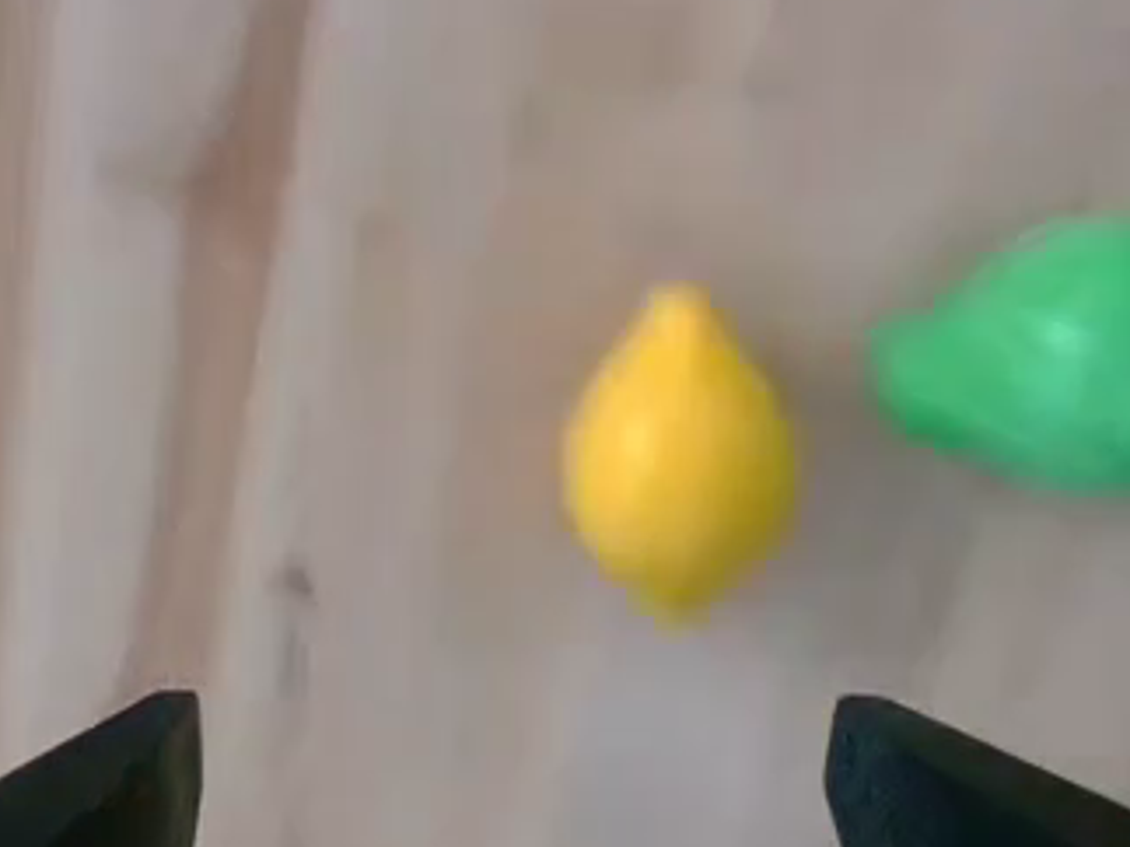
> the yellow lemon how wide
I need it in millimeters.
46mm
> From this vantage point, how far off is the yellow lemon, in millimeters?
207mm
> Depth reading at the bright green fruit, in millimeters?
182mm
